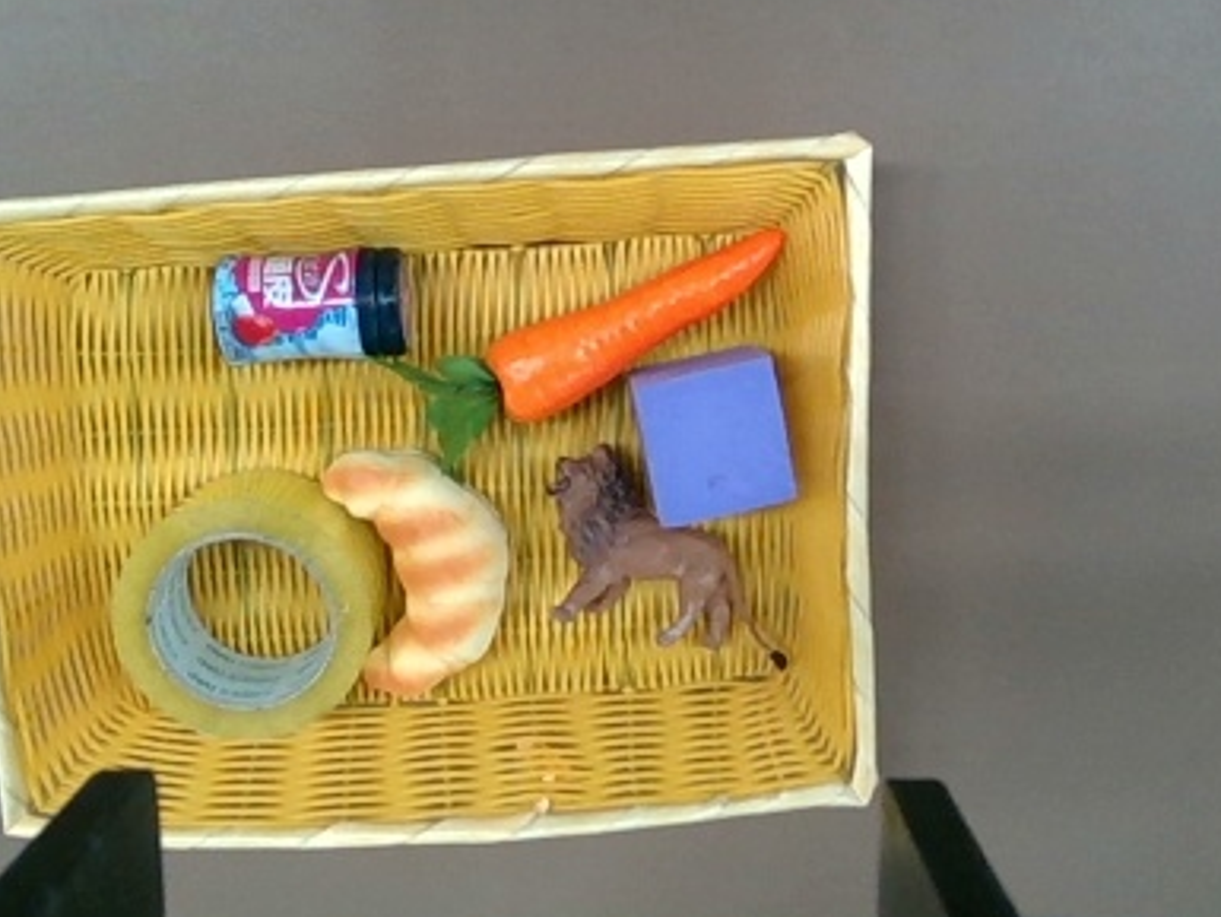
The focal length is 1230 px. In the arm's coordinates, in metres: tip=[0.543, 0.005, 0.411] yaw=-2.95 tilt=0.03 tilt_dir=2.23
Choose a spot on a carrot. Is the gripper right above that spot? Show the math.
Carrot: pixel (553, 363)
Spot straight below the gripper: (569, 378)
Offset right in the picture ≈ -0.007 m
Offset up in the picture ≈ 0.006 m
Picture right, in the arm's axes = (cos(yaw), sin(yaw)) = (cos(-2.95), sin(-2.95)) = (-0.982, -0.190)
Picture up, in the arm's axes = (-sin(yaw), cos(yaw)) = (0.190, -0.982)
Move = offset right × picture right + offset up × picture up = -0.007 × (-0.982, -0.190) + 0.006 × (0.190, -0.982) = (0.008, -0.005) m
Goal = tip + move = (0.543, 0.005) + (0.008, -0.005) = (0.551, 0.000) m
Length of the move = √(0.008² + (-0.005)²) = 0.009 m
Lined up (within 0.02 m)? 0.009 < 0.02, so yes
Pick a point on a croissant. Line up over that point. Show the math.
Croissant: pixel (448, 537)
Spot straight below the gripper: (569, 378)
Offset right in the picture ≈ -0.053 m
Offset up in the picture ≈ -0.070 m
Picture right, in the arm's axes = (cos(yaw), sin(yaw)) = (cos(-2.95), sin(-2.95)) = (-0.982, -0.190)
Picture up, in the arm's axes = (-sin(yaw), cos(yaw)) = (0.190, -0.982)
Move = offset right × picture right + offset up × picture up = -0.053 × (-0.982, -0.190) + (-0.070) × (0.190, -0.982) = (0.039, 0.079) m
Goal = tip + move = (0.543, 0.005) + (0.039, 0.079) = (0.582, 0.084) m
Length of the move = √(0.039² + 0.079²) = 0.088 m
Already lined up (within 0.02 m)? 0.088 ≥ 0.02, so no
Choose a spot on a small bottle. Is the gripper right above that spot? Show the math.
Small bottle: pixel (334, 306)
Spot straight below the gripper: (569, 378)
Offset right in the picture ≈ -0.096 m
Offset up in the picture ≈ 0.034 m
Picture right, in the arm's axes = (cos(yaw), sin(yaw)) = (cos(-2.95), sin(-2.95)) = (-0.982, -0.190)
Picture up, in the arm's axes = (-sin(yaw), cos(yaw)) = (0.190, -0.982)
Move = offset right × picture right + offset up × picture up = -0.096 × (-0.982, -0.190) + 0.034 × (0.190, -0.982) = (0.101, -0.015) m
Goal = tip + move = (0.543, 0.005) + (0.101, -0.015) = (0.644, -0.010) m
Length of the move = √(0.101² + (-0.015)²) = 0.102 m
Lined up (within 0.02 m)? 0.102 ≥ 0.02, so no
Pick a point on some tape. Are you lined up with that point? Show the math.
Tape: pixel (236, 696)
Spot straight below the gripper: (569, 378)
Offset right in the picture ≈ -0.151 m
Offset up in the picture ≈ -0.142 m
Picture right, in the arm's axes = (cos(yaw), sin(yaw)) = (cos(-2.95), sin(-2.95)) = (-0.982, -0.190)
Picture up, in the arm's axes = (-sin(yaw), cos(yaw)) = (0.190, -0.982)
Move = offset right × picture right + offset up × picture up = -0.151 × (-0.982, -0.190) + (-0.142) × (0.190, -0.982) = (0.121, 0.168) m
Goal = tip + move = (0.543, 0.005) + (0.121, 0.168) = (0.664, 0.173) m
Length of the move = √(0.121² + 0.168²) = 0.207 m
Lined up (within 0.02 m)? 0.207 ≥ 0.02, so no
